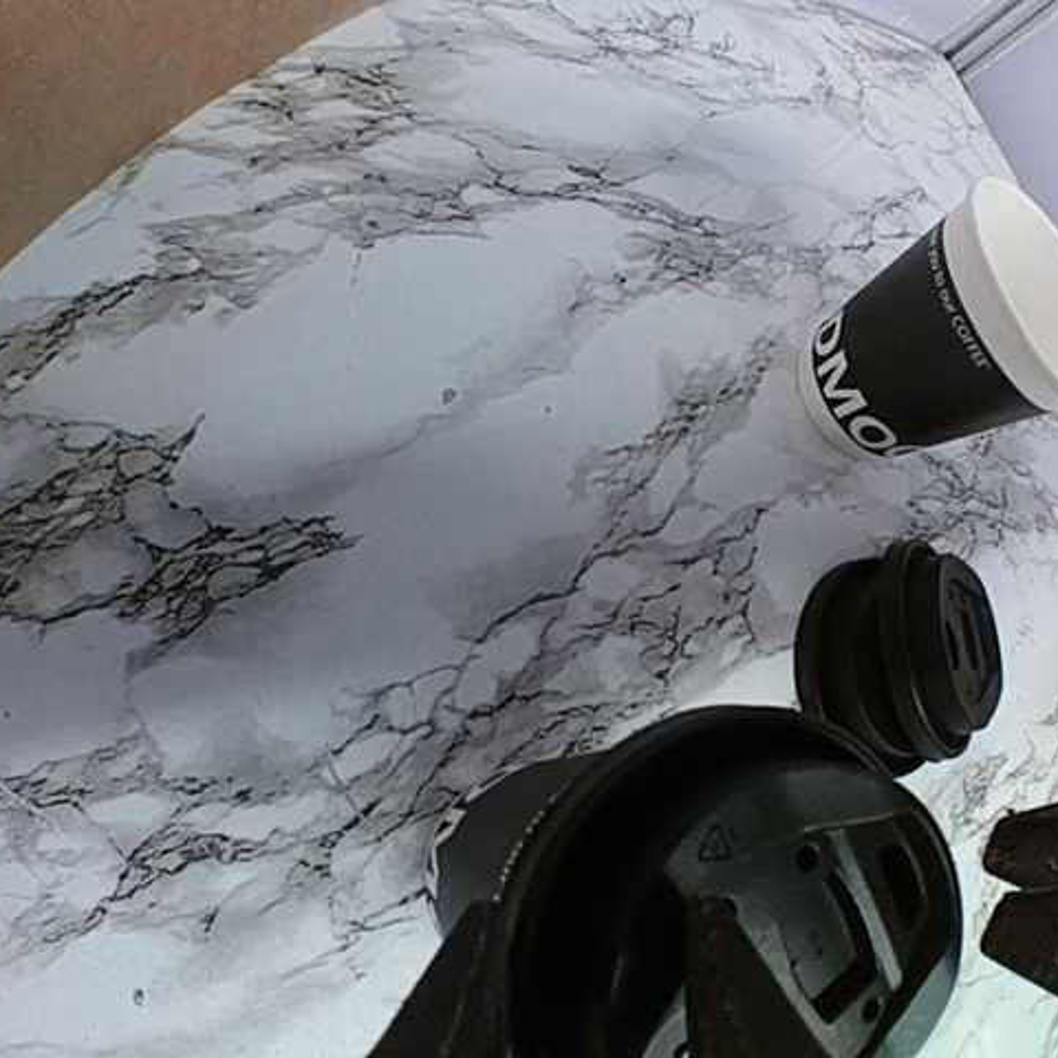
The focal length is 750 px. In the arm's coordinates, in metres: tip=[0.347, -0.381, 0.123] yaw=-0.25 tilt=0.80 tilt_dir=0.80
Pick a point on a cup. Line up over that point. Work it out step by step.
Cup: at (979, 331)
Spot straight below the gripper: (595, 930)
Gap right in the image ~ 0.152 m
Gap up in the image ~ 0.144 m
Image right, in the arm's axes = (cos(yaw), sin(yaw)) = (cos(-0.25), sin(-0.25)) = (0.969, -0.247)
Image up, in the arm's axes = (-sin(yaw), cos(yaw)) = (0.247, 0.969)
Move = gap right * image right + gap up * image up = 0.152 * (0.969, -0.247) + 0.144 * (0.247, 0.969) = (0.183, 0.102) m
Goal = tip + move = (0.347, -0.381) + (0.183, 0.102) = (0.530, -0.279) m
Distance to move = sqrt(0.183**2 + 0.102**2) = 0.210 m
Lined up before moving (within 0.02 m)? 0.210 >= 0.02, so no
